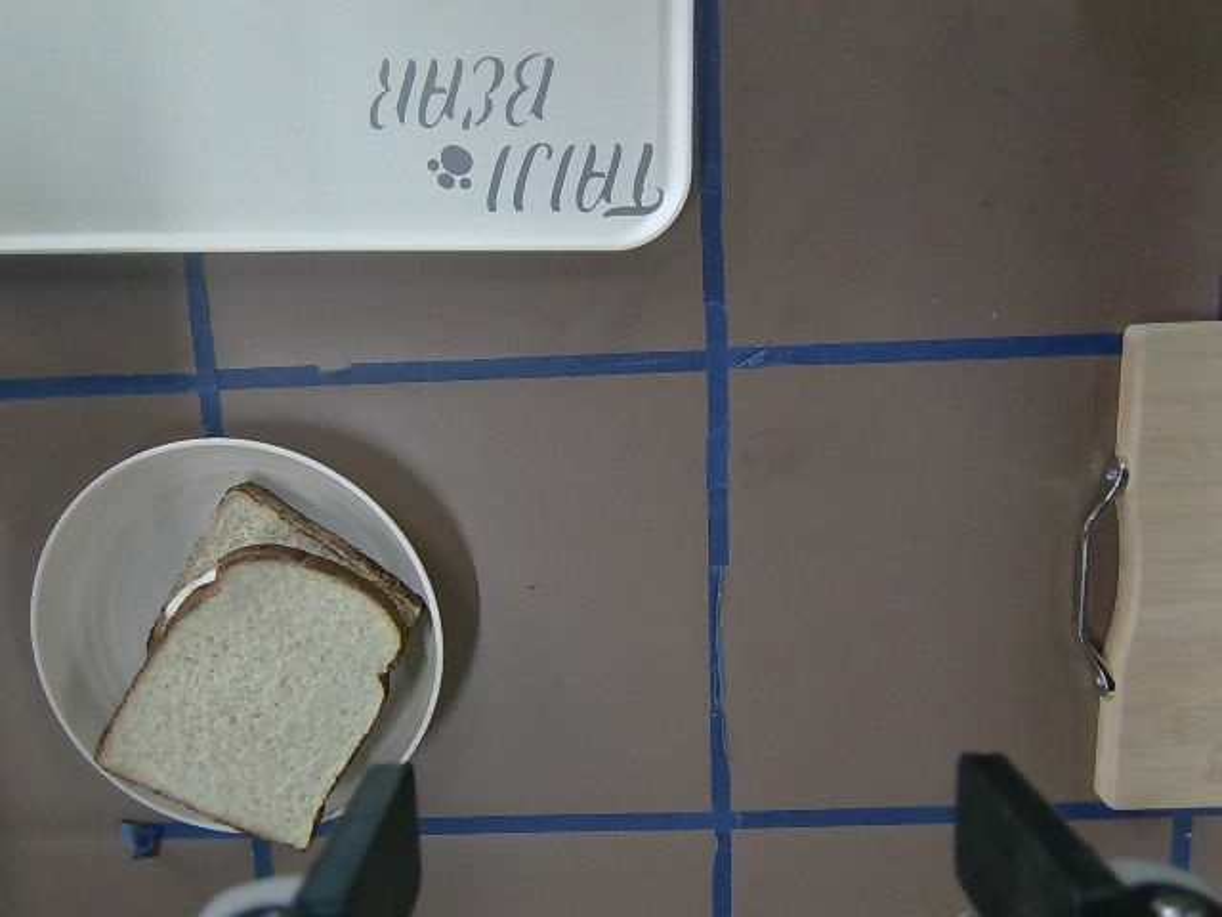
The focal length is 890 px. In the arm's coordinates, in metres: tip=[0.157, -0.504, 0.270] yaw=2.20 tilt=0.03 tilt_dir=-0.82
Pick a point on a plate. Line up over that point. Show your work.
Plate: at (117, 549)
Going straight down, the gripper lands at: (656, 512)
Error right in the image ~ -0.265 m
Error up in the image ~ -0.012 m
Image right, in the arm's axes = (cos(yaw), sin(yaw)) = (cos(2.20), sin(2.20)) = (-0.589, 0.808)
Image up, in the arm's axes = (-sin(yaw), cos(yaw)) = (-0.808, -0.589)
Move = error right * image right + error up * image up = -0.265 * (-0.589, 0.808) + (-0.012) * (-0.808, -0.589) = (0.166, -0.207) m
New position = tip + move = (0.157, -0.504) + (0.166, -0.207) = (0.323, -0.711) m
Distance to move = sqrt(0.166**2 + (-0.207)**2) = 0.265 m
Lined up before the move (within 0.02 m)? 0.265 >= 0.02, so no
